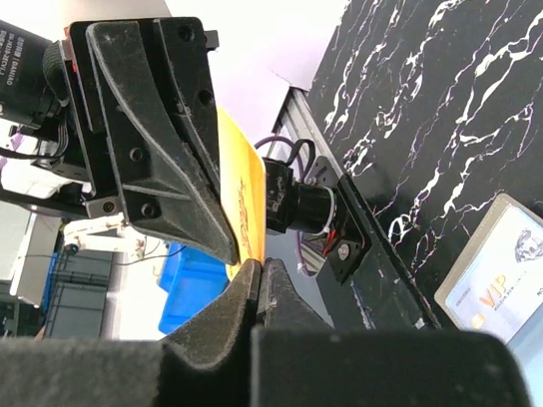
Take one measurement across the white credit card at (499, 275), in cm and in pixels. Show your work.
Real size ≈ 5.7 cm
Opposite edges: (474, 257), (540, 305)
Size in pixels = sqrt((540 - 474)^2 + (305 - 257)^2) = 82 px
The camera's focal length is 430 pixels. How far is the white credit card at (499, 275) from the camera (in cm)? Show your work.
Distance from the camera = focal length * real size / size in pixels = 430 * 5.7 / 82 = 29.9 cm
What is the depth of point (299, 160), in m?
0.690
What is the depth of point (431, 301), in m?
0.378
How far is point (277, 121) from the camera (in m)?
0.828
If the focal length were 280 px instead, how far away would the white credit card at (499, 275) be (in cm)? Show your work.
Distance from the camera = focal length * real size / size in pixels = 280 * 5.7 / 82 = 19.5 cm
